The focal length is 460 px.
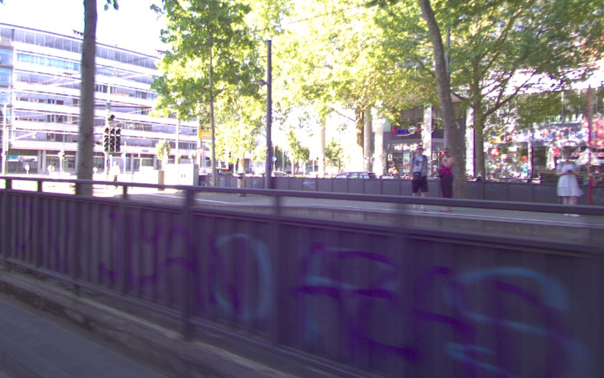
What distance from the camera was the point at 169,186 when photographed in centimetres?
299

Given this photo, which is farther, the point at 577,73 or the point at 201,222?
the point at 577,73

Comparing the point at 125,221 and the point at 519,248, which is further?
the point at 125,221

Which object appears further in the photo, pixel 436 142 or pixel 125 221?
pixel 436 142

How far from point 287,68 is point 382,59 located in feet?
22.1

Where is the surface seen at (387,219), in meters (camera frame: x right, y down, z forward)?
(2.22, 0.76, 12.58)

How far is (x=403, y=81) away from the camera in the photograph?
37.4 metres

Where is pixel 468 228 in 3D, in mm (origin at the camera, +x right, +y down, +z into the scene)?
(3873, 887, 11444)

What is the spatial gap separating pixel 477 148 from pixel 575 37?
103ft

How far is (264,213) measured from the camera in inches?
591

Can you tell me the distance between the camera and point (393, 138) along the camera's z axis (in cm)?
6427

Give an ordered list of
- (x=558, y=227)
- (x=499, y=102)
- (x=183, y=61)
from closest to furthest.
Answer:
(x=558, y=227) → (x=183, y=61) → (x=499, y=102)

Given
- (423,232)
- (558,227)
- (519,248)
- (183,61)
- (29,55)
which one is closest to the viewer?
(519,248)

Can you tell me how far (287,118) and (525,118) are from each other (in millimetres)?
18822

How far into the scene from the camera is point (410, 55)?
109ft

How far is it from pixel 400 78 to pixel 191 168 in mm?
20772

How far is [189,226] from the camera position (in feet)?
37.9

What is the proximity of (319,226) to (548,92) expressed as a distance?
1140 inches

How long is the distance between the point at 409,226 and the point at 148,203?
1075 cm

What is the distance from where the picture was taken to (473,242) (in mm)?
10037

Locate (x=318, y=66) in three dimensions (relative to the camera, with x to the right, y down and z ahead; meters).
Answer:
(1.22, -9.06, 34.69)

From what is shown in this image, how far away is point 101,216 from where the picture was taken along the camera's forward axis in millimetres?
13097

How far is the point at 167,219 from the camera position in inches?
494
